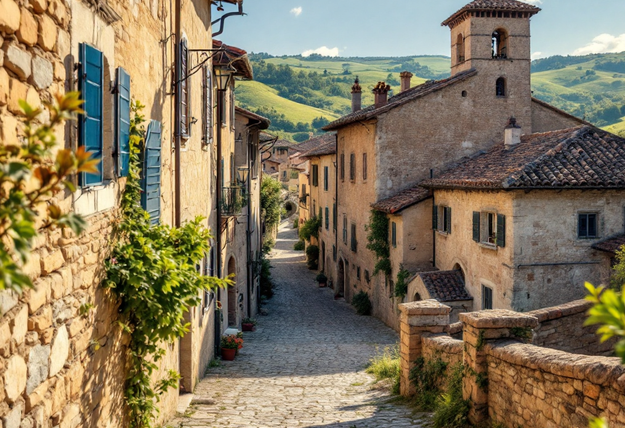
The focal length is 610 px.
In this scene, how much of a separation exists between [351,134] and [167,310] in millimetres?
23945

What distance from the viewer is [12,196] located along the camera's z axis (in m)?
2.23

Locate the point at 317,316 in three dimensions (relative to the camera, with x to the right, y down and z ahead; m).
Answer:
(0.21, 4.42, 26.24)

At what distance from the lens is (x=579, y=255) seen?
56.7 ft

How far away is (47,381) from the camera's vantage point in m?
4.00

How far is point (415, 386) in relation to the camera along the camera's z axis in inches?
422

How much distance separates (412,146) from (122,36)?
19.9m

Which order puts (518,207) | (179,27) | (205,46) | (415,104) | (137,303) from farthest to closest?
(415,104) > (518,207) > (205,46) > (179,27) > (137,303)

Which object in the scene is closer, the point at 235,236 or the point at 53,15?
the point at 53,15

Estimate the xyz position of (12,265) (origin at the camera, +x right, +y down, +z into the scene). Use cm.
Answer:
(-107, 18, 217)

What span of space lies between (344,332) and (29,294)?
1909cm

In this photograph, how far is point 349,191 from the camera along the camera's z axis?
30.5 m

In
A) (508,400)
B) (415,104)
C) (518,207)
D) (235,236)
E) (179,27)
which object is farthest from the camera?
(415,104)

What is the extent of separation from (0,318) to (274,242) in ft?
131

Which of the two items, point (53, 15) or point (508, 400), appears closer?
point (53, 15)

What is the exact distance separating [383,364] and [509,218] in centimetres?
616

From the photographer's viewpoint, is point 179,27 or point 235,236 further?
point 235,236

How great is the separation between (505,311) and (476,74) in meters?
18.4

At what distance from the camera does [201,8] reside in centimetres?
1268

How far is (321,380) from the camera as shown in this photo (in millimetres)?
13555

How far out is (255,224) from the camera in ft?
95.3

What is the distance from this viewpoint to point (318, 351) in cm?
1755

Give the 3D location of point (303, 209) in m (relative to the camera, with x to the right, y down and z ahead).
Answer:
(-0.75, -0.43, 52.94)
